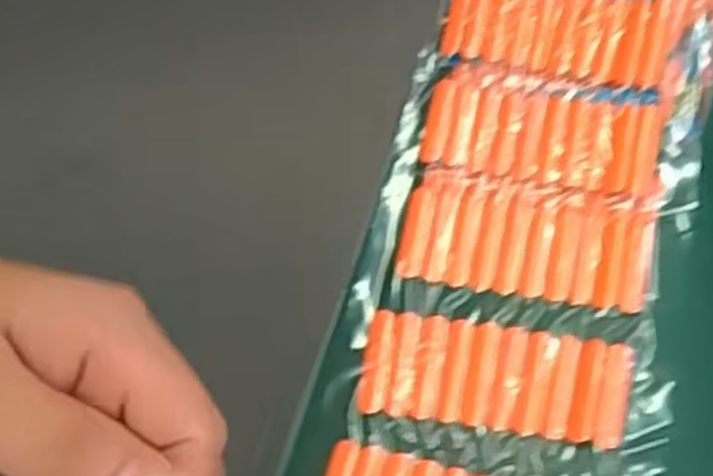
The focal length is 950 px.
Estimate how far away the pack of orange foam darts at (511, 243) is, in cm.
60.0
